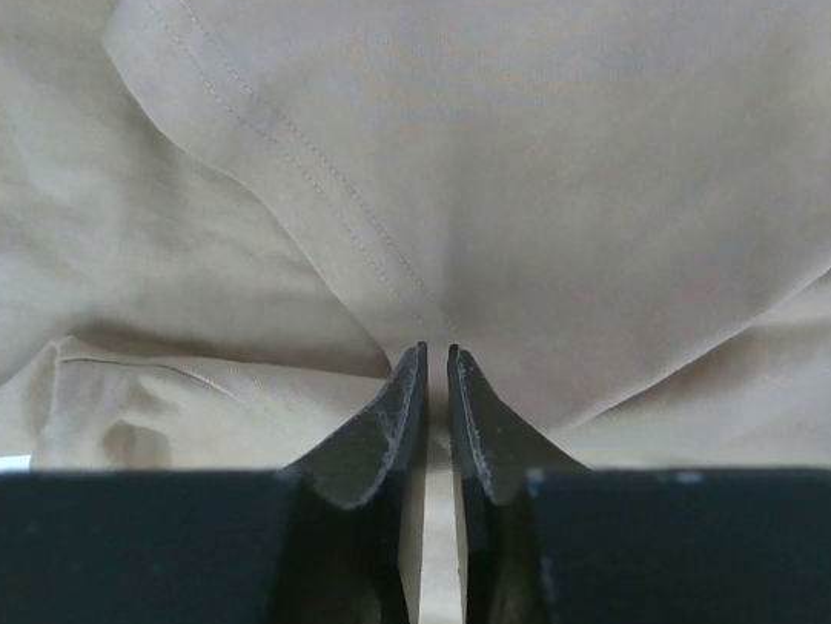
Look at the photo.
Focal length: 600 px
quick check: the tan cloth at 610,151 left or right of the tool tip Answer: Right.
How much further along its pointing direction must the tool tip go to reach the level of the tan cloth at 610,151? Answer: About 0.053 m.
